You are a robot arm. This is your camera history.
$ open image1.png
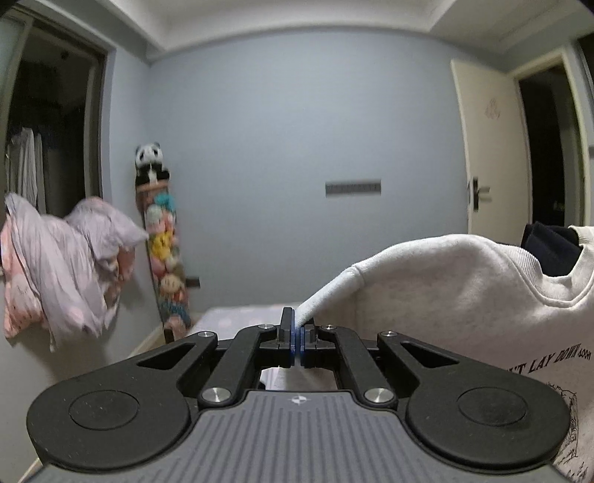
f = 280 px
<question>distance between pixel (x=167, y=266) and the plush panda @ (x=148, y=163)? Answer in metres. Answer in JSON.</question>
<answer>{"answer_m": 0.80}</answer>
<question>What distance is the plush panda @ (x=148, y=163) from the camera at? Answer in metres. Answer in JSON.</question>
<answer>{"answer_m": 1.81}</answer>
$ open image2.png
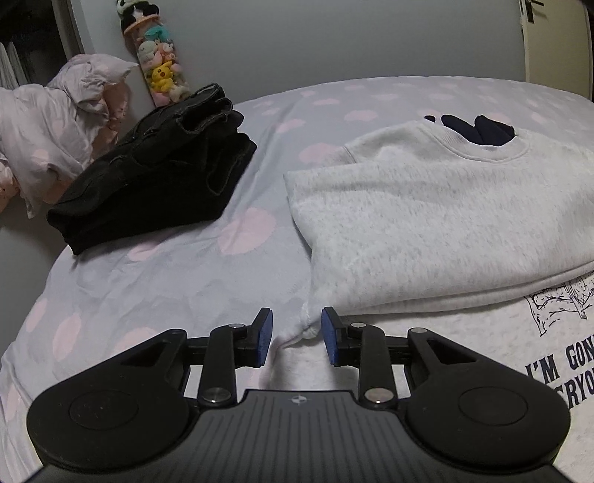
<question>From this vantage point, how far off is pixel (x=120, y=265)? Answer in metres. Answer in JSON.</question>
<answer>{"answer_m": 0.31}</answer>
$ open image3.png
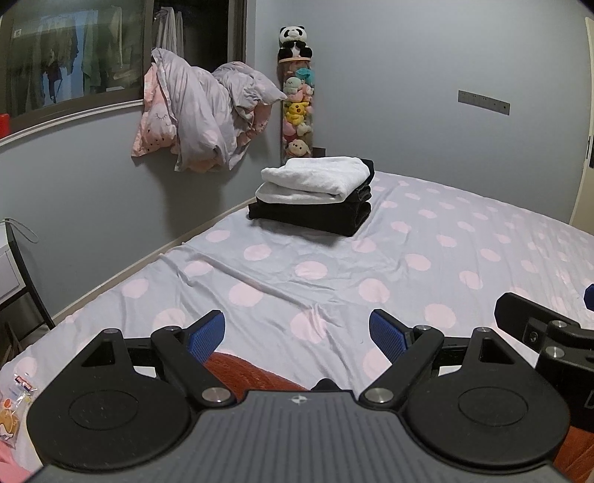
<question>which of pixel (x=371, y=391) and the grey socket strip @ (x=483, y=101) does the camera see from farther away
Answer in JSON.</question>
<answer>{"answer": "grey socket strip @ (x=483, y=101)"}</answer>
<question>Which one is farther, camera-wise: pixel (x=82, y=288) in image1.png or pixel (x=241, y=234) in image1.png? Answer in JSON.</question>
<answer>{"answer": "pixel (x=241, y=234) in image1.png"}</answer>
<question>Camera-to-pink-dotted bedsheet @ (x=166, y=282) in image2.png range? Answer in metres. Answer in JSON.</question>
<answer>{"answer_m": 0.27}</answer>
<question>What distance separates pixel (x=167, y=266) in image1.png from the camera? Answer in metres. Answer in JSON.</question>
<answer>{"answer_m": 1.95}</answer>
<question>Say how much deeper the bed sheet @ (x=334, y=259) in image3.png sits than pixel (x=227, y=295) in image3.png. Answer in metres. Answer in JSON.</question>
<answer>{"answer_m": 0.12}</answer>
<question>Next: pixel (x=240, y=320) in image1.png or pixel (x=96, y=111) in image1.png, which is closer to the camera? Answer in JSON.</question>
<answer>{"answer": "pixel (x=240, y=320) in image1.png"}</answer>
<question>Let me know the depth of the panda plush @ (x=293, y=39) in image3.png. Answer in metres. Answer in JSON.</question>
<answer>{"answer_m": 1.76}</answer>
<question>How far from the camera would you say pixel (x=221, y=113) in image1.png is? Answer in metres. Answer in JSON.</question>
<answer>{"answer_m": 1.89}</answer>
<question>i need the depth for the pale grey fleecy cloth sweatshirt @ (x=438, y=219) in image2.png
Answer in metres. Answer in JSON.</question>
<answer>{"answer_m": 0.23}</answer>
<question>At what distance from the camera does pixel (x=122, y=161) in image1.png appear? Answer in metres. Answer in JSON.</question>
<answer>{"answer_m": 1.66}</answer>
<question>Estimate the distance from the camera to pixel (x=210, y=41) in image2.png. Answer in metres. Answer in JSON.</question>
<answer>{"answer_m": 1.37}</answer>
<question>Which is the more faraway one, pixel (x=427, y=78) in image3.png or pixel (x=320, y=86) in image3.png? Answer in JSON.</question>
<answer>{"answer": "pixel (x=320, y=86) in image3.png"}</answer>
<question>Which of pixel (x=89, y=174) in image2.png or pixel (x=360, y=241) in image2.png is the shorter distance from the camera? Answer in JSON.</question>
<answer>{"answer": "pixel (x=360, y=241) in image2.png"}</answer>
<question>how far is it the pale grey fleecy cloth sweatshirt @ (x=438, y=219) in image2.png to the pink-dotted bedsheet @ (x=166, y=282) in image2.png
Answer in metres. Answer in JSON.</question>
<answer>{"answer_m": 0.27}</answer>
